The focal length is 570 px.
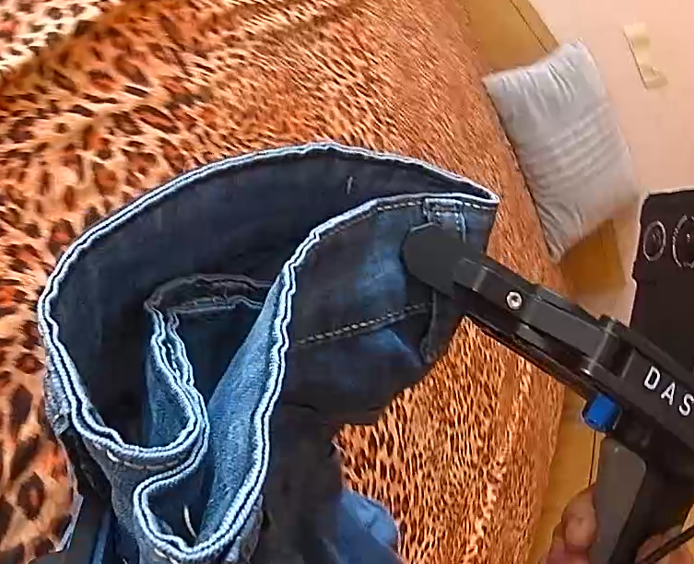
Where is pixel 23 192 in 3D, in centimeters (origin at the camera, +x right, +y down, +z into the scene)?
(-13.5, -4.3, 21.4)

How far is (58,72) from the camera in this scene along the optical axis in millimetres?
251

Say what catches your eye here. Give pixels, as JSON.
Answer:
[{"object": "striped cushion", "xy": [562, 145]}]

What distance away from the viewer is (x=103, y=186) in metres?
0.25

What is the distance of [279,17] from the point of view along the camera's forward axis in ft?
1.57

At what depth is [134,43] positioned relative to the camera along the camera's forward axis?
30.5 cm

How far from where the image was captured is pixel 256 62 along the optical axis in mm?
415

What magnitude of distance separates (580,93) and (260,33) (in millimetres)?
1294

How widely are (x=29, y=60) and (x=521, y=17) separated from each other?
1718mm

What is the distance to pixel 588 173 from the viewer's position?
1481mm

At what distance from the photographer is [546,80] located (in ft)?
4.66

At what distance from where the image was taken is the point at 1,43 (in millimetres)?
223

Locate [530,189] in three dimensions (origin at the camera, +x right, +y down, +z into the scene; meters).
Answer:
(0.513, -0.260, 1.494)
